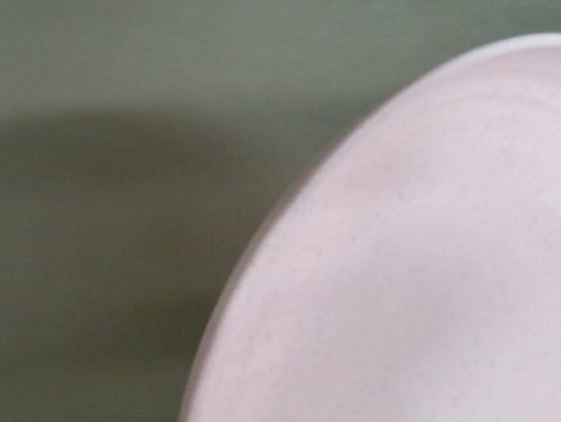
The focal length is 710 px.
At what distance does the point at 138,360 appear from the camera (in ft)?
0.984

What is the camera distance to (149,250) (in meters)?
0.295

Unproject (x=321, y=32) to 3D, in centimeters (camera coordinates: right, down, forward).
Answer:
(1.7, -7.6, 31.0)

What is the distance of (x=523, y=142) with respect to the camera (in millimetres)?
188

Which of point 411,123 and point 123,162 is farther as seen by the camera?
point 123,162

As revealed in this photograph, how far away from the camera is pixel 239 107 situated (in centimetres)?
30.1

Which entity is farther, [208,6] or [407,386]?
[208,6]

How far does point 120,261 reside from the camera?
0.952 ft

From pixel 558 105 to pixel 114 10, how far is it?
16.7 cm

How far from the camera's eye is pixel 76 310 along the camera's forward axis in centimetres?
28.6

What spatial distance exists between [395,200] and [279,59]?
14.3cm

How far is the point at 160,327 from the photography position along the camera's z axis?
30.1cm

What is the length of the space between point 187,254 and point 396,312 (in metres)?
0.132

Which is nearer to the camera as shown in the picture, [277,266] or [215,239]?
[277,266]

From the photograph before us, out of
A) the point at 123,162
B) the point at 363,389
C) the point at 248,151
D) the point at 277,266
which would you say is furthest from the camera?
the point at 248,151

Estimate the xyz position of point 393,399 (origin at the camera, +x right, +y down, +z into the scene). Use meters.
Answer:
(0.031, 0.052, 0.197)

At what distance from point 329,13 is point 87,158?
0.120 meters

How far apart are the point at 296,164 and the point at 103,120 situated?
8.6 centimetres

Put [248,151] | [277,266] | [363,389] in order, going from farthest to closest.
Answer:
[248,151], [363,389], [277,266]

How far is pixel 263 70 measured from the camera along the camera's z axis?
0.303 meters

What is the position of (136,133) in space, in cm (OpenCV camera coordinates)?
(-5.8, -3.1, 28.5)

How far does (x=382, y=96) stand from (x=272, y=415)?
0.615 feet

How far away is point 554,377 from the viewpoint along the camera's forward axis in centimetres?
22.0
